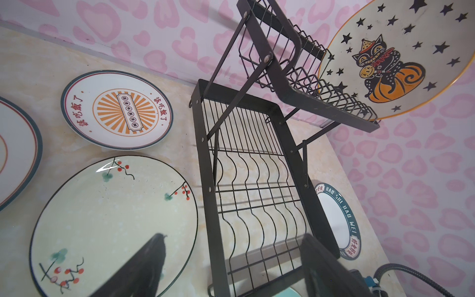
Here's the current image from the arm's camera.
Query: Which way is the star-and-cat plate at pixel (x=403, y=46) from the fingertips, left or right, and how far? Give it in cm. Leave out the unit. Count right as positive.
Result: +29.7
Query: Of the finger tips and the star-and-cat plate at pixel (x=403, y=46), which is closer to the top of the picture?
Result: the star-and-cat plate at pixel (x=403, y=46)
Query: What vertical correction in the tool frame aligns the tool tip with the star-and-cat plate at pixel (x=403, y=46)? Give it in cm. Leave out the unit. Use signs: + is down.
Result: -10.6
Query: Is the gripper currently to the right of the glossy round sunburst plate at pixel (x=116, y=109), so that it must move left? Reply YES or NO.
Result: YES
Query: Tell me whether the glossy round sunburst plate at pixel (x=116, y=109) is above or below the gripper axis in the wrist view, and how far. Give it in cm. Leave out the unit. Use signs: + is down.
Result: -0.5
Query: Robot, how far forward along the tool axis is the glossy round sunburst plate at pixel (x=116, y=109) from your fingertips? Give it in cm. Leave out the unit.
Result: 26.4
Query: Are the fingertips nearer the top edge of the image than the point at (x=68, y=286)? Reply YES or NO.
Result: YES
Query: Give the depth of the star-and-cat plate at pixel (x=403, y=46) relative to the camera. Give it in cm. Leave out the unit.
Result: 28.2
